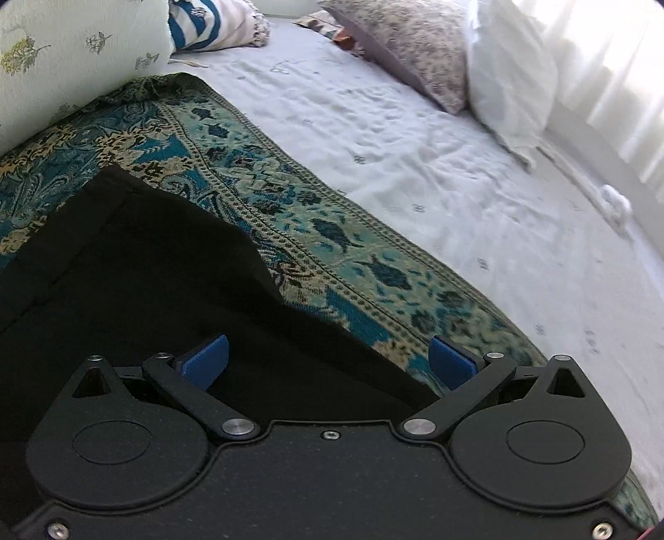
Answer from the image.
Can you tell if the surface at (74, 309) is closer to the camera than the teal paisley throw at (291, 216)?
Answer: Yes
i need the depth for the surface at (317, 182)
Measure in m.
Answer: 0.258 m
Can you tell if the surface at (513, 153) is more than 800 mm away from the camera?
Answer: No
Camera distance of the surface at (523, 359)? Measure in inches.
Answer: 7.8 in
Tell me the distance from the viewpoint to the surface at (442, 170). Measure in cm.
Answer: 34.7 cm
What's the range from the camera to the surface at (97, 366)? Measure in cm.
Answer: 7.2 cm
